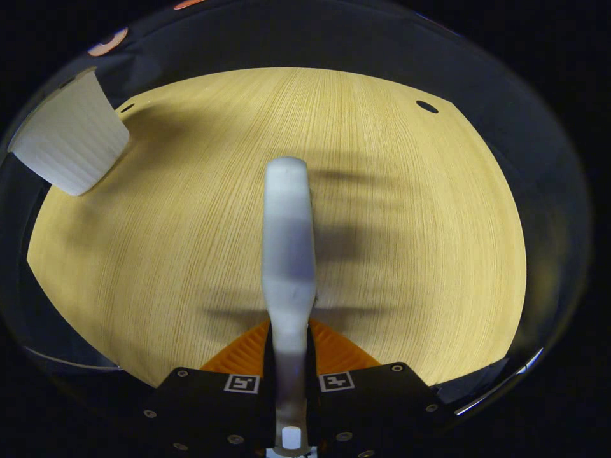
**Question:** Identify the one closer to the camera: the surface at (272, 362) or the surface at (319, 329).
1) the surface at (319, 329)
2) the surface at (272, 362)
**Answer:** 2

**Question:** Identify the one closer to the camera: the surface at (174, 285) or the surface at (356, 361).
1) the surface at (356, 361)
2) the surface at (174, 285)
**Answer:** 1

**Question:** Identify the one closer to the camera: the surface at (358, 360) or the surface at (360, 138).
1) the surface at (360, 138)
2) the surface at (358, 360)
**Answer:** 2

